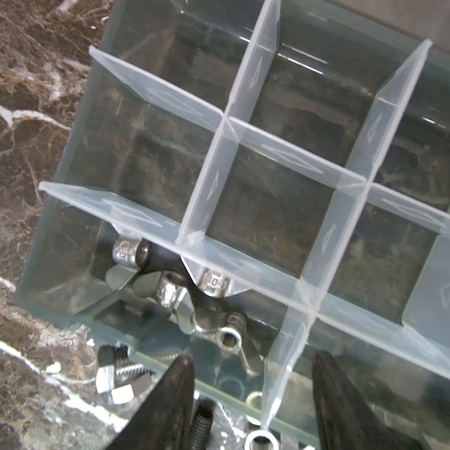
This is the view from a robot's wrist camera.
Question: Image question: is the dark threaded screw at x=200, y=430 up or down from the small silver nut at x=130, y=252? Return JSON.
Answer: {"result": "down"}

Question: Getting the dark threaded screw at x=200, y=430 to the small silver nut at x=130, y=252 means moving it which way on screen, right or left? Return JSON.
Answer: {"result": "left"}

